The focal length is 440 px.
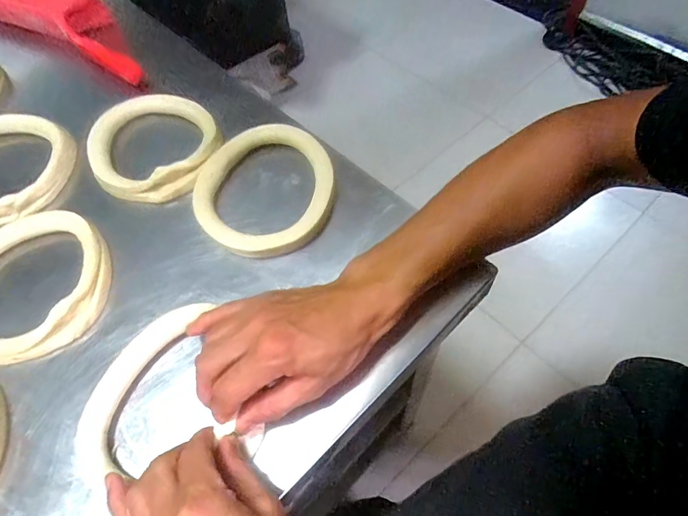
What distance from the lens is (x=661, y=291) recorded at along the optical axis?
1146mm

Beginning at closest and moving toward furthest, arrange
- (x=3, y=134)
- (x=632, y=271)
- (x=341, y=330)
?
(x=341, y=330), (x=3, y=134), (x=632, y=271)

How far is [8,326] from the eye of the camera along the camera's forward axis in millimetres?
434

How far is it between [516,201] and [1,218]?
1.647ft

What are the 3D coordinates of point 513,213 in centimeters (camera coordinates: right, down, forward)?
(13.6, -3.6, 35.0)

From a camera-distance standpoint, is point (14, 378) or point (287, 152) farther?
point (287, 152)

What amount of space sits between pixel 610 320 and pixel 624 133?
106.1cm

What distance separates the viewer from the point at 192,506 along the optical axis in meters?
0.237

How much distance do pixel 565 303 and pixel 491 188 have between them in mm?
990

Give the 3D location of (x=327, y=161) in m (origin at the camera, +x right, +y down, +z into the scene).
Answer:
(-0.017, -0.100, 0.454)

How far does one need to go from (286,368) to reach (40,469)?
0.707 ft

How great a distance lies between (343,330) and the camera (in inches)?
12.30

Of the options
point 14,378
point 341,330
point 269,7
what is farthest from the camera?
point 269,7

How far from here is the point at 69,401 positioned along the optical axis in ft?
1.188

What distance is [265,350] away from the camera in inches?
11.56

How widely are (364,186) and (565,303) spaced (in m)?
0.964

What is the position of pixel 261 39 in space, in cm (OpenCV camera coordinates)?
(-27.7, -73.2, 147.0)

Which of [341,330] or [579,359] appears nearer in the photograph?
[341,330]

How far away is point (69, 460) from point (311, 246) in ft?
0.846

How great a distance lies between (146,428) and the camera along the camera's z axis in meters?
0.343

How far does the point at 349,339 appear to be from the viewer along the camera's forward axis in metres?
0.314

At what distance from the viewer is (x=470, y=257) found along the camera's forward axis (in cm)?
36.2

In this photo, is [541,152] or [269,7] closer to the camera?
[541,152]
